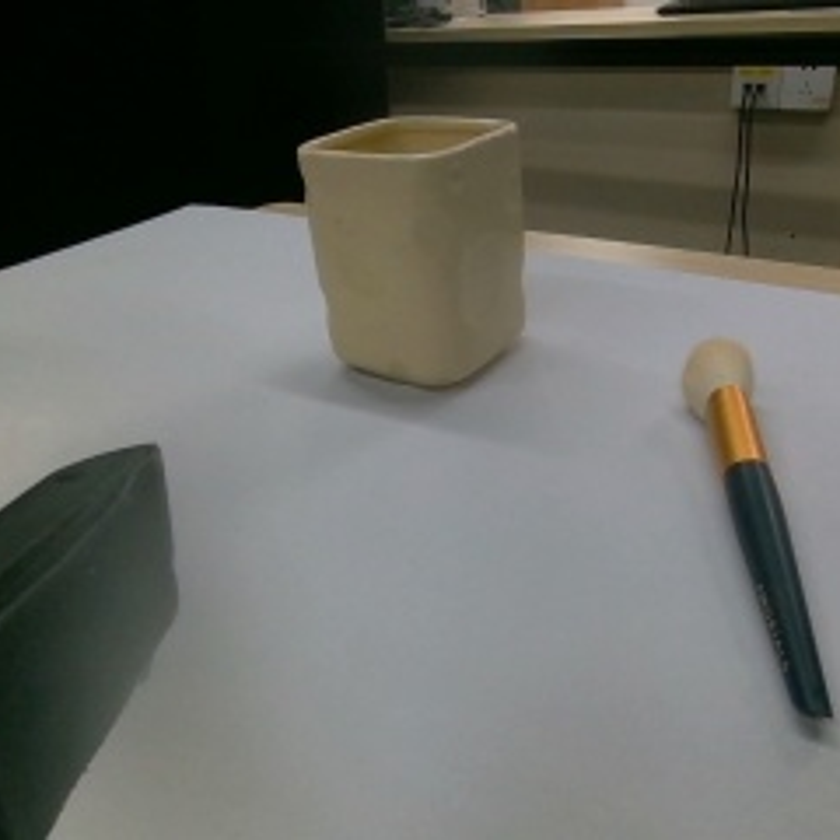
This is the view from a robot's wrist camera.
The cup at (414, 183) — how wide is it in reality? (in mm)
Approx. 96 mm
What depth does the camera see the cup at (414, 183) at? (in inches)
Approx. 12.0 in
